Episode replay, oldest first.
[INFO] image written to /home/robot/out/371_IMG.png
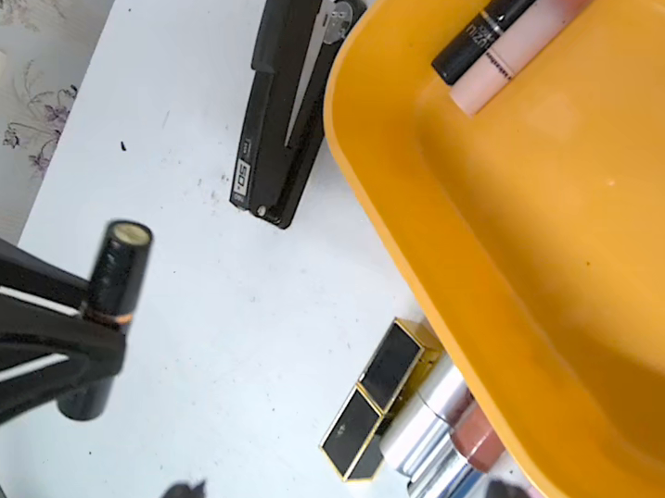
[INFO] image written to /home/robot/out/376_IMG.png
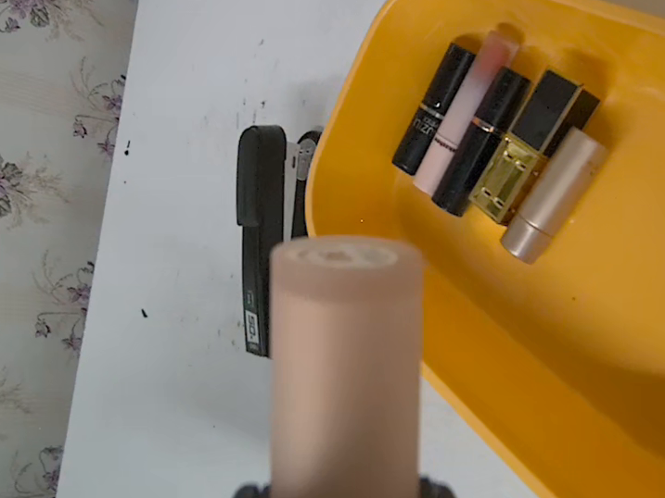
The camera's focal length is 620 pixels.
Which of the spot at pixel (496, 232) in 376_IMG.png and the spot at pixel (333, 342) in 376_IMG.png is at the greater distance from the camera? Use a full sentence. Depth comparison of the spot at pixel (496, 232) in 376_IMG.png and the spot at pixel (333, 342) in 376_IMG.png: the farther is the spot at pixel (496, 232) in 376_IMG.png.
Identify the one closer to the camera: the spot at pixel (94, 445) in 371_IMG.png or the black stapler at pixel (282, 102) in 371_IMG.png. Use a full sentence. Comparing the spot at pixel (94, 445) in 371_IMG.png with the black stapler at pixel (282, 102) in 371_IMG.png, the nearer to the camera is the black stapler at pixel (282, 102) in 371_IMG.png.
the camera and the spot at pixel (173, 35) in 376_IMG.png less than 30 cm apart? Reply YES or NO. NO
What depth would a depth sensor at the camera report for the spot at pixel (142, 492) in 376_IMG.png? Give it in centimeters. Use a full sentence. The z-distance from the camera to the spot at pixel (142, 492) in 376_IMG.png is 57.7 cm.
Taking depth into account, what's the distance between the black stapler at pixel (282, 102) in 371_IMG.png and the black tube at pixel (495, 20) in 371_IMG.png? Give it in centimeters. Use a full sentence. distance from the black stapler at pixel (282, 102) in 371_IMG.png to the black tube at pixel (495, 20) in 371_IMG.png is roughly 13.8 cm
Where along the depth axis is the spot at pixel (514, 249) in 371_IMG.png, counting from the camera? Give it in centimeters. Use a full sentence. Along the camera's viewing axis, the spot at pixel (514, 249) in 371_IMG.png is 30.1 cm out.
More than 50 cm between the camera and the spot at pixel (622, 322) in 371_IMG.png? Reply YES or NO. NO
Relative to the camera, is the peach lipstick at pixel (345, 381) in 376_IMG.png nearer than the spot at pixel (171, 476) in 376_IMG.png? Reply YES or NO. YES
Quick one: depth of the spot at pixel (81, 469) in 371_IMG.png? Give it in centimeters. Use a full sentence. Seen from the camera, the spot at pixel (81, 469) in 371_IMG.png lies at a depth of 49.6 cm.
